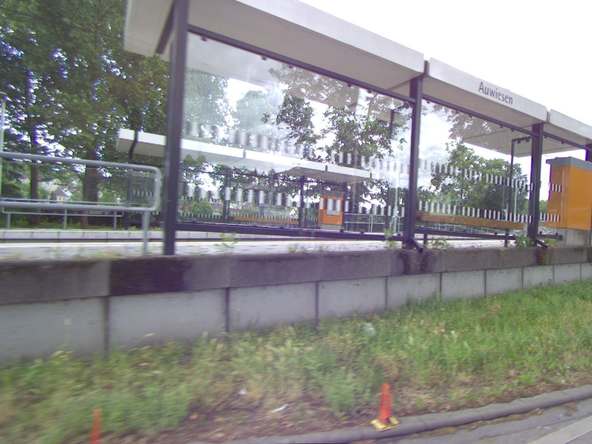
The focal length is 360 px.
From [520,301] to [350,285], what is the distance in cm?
297

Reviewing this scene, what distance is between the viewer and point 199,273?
13.0 ft

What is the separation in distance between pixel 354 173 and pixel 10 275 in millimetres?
12520

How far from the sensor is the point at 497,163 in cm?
4681

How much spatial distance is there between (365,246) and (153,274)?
3.27 meters

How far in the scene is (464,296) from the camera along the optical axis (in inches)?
227

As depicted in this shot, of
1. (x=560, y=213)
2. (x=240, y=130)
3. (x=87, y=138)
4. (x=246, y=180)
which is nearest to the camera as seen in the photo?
(x=240, y=130)

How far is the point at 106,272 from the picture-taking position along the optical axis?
3.57 meters

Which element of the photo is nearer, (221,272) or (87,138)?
(221,272)

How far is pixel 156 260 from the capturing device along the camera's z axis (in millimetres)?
3783

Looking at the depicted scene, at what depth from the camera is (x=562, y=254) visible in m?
7.59

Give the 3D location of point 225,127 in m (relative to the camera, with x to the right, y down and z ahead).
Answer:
(-0.81, -1.05, 4.29)

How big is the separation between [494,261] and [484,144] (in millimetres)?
4524

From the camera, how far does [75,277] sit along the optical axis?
136 inches

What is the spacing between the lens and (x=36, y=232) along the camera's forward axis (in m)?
10.8

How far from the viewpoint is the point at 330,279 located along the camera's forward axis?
486 cm

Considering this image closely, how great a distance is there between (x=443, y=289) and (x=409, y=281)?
819 mm

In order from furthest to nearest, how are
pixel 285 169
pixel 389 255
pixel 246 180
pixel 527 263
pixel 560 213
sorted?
pixel 246 180, pixel 285 169, pixel 560 213, pixel 527 263, pixel 389 255

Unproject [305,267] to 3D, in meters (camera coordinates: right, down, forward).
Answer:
(0.13, 0.55, 4.57)

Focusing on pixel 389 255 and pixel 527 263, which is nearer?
pixel 389 255

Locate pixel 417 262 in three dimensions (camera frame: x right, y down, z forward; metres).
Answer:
(1.89, 0.60, 5.55)

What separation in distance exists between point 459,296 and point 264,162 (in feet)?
34.0

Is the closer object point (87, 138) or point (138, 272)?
point (138, 272)
